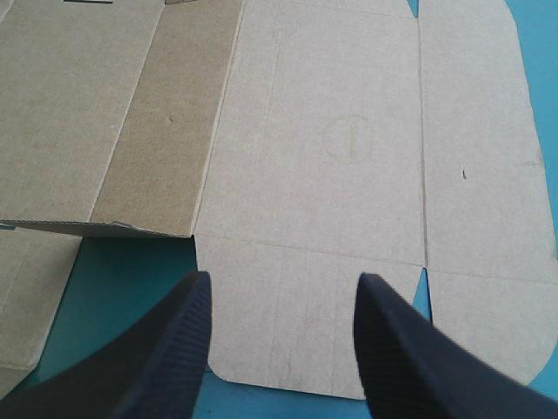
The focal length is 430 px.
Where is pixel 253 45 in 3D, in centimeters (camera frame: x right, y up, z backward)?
(-2.6, 14.8, -44.5)

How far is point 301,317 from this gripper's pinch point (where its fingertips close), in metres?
0.20

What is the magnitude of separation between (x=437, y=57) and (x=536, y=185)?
157 mm

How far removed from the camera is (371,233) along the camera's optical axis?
34.9 cm

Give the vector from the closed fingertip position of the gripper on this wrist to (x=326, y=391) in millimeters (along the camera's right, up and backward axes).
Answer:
(31, -104, -171)

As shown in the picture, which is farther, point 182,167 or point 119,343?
point 182,167

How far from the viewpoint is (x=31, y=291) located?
34.4 cm

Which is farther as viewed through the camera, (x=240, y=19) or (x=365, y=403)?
(x=240, y=19)

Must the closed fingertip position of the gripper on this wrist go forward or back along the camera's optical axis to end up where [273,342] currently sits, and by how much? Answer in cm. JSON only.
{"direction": "forward", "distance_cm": 18.4}

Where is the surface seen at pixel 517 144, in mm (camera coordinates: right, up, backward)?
(211, 39, -383)

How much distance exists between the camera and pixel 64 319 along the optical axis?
0.33m

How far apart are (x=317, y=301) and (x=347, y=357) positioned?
0.141 feet

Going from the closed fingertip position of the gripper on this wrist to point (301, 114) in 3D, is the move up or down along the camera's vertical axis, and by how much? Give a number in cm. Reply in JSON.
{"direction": "up", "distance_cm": 10.2}

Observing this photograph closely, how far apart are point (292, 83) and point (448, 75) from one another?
0.498 feet

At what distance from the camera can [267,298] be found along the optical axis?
32.1 centimetres

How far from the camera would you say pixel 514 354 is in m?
0.30

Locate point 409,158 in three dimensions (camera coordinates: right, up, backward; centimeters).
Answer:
(11.6, 2.7, -38.2)

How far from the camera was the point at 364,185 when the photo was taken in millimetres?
369

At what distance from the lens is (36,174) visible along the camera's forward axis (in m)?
0.39

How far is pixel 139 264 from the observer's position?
349 mm

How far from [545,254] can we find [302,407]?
21.8 centimetres

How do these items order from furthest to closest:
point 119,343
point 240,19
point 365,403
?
point 240,19
point 365,403
point 119,343

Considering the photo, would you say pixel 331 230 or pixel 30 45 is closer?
pixel 331 230

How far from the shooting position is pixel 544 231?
1.133 feet

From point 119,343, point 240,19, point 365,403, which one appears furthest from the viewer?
point 240,19

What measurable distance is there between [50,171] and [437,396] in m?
0.40

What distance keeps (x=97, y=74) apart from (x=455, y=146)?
0.35m
